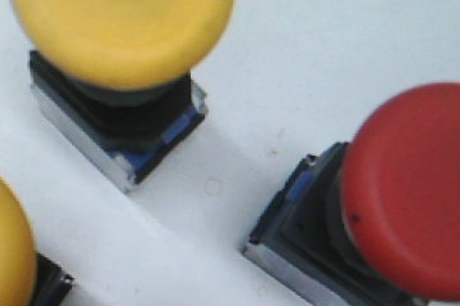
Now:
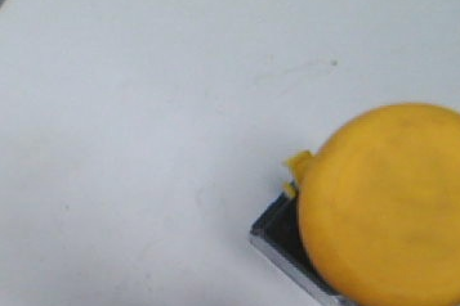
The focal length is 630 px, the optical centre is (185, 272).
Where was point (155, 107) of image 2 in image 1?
out of view
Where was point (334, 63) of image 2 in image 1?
out of view
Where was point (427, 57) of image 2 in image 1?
out of view
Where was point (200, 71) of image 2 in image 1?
out of view
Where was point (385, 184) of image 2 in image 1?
out of view
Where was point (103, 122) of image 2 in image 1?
out of view
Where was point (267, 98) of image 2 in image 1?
out of view
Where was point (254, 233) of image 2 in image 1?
[32, 86]
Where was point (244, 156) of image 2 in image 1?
hidden
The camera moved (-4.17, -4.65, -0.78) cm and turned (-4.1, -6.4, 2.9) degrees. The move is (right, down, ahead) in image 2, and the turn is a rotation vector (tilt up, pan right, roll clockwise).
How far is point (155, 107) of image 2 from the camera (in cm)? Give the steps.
In image 1: out of view, so can't triangulate
Estimated depth ≈ 18.6 cm
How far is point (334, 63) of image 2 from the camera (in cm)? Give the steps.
In image 1: out of view, so can't triangulate
Estimated depth ≈ 18.7 cm
